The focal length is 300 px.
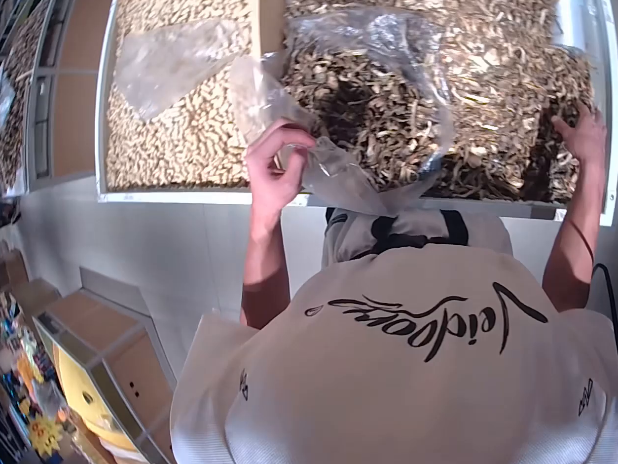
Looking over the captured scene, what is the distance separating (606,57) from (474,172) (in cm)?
44.7

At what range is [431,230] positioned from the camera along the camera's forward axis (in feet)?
1.359

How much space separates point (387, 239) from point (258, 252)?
185 millimetres

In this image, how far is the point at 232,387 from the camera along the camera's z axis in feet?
0.717

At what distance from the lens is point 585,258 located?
0.967 feet

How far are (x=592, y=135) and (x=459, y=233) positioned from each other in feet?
0.931

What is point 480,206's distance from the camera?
19.74 inches

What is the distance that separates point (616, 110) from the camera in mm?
339

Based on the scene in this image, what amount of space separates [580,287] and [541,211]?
0.222 m

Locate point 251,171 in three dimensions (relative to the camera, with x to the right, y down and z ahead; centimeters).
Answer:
(-6.7, -6.7, 33.9)

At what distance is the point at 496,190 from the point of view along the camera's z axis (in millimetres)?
531

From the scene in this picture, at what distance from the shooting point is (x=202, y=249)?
2205 millimetres

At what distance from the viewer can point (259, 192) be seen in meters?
0.358

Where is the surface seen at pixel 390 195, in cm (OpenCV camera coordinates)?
(13.8, -6.2, 50.0)

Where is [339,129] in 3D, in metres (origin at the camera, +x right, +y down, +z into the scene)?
(0.047, -0.173, 0.489)

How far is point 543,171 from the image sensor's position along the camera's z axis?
0.482 meters
